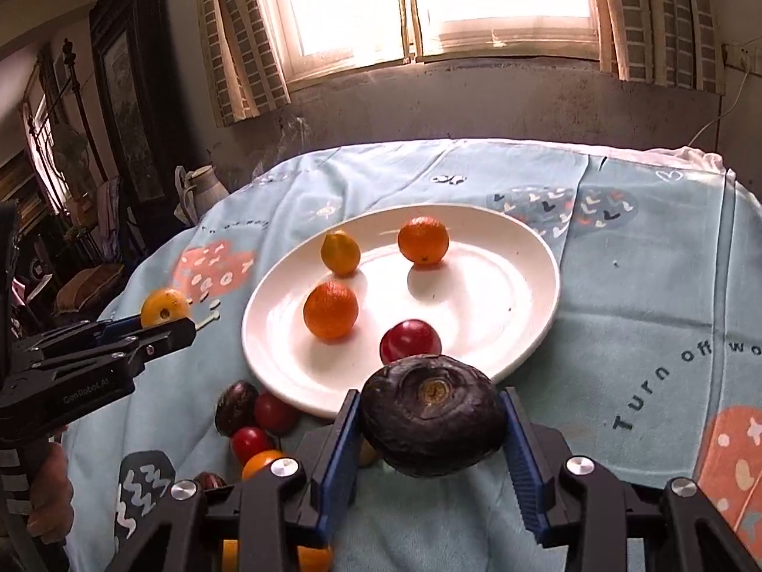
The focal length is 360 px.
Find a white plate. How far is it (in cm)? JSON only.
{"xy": [490, 298], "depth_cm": 28.5}
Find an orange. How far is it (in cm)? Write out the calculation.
Location: (329, 312)
Opposite edges: (317, 337), (344, 284)
Span in pixels = √((344 − 317)² + (337 − 284)²) = 59 px
Physical span ≈ 4.5 cm
Distance = focal length × physical span / span in pixels = 360 × 4.5 / 59 = 27.5 cm
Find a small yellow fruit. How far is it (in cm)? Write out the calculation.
Location: (339, 251)
Opposite edges: (324, 238), (357, 268)
Span in pixels = √((357 − 324)² + (268 − 238)²) = 45 px
Physical span ≈ 4.2 cm
Distance = focal length × physical span / span in pixels = 360 × 4.2 / 45 = 33.6 cm
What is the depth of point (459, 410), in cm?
10.2
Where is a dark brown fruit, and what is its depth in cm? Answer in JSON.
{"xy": [434, 417], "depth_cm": 10.1}
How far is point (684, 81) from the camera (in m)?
0.579
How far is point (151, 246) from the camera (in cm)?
152.5
